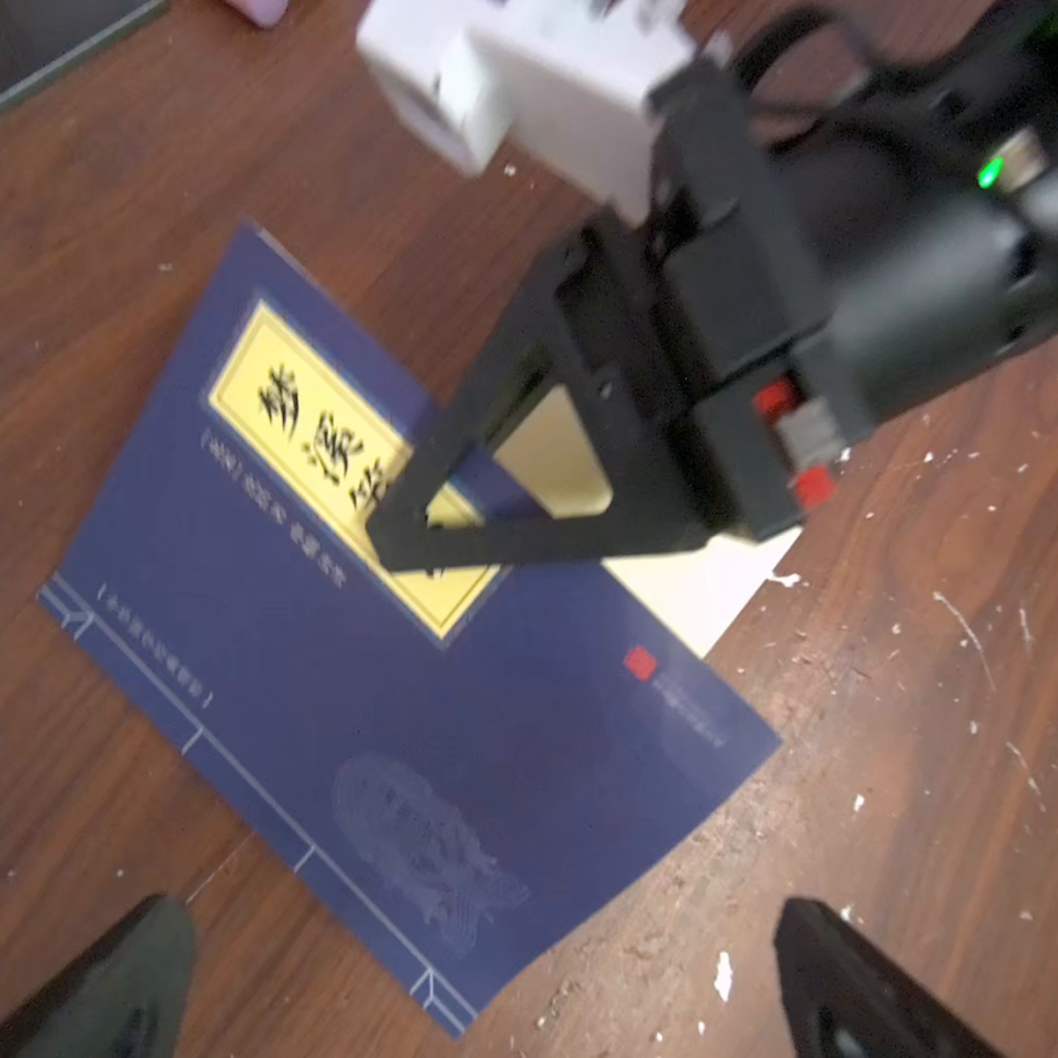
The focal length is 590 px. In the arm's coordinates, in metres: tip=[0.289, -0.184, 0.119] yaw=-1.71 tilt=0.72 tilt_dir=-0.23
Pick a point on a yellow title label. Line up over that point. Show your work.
Yellow title label: at (316, 430)
Where the gripper would land: (464, 820)
Gap right in the image ~ -0.042 m
Gap up in the image ~ 0.095 m
Image right, in the arm's axes = (cos(yaw), sin(yaw)) = (cos(-1.71), sin(-1.71)) = (-0.139, -0.990)
Image up, in the arm's axes = (-sin(yaw), cos(yaw)) = (0.990, -0.139)
Move = gap right * image right + gap up * image up = -0.042 * (-0.139, -0.990) + 0.095 * (0.990, -0.139) = (0.100, 0.028) m
Goal = tip + move = (0.289, -0.184) + (0.100, 0.028) = (0.389, -0.156) m
Distance to move = sqrt(0.100**2 + 0.028**2) = 0.104 m
Lined up already (within 0.02 m)? 0.104 >= 0.02, so no
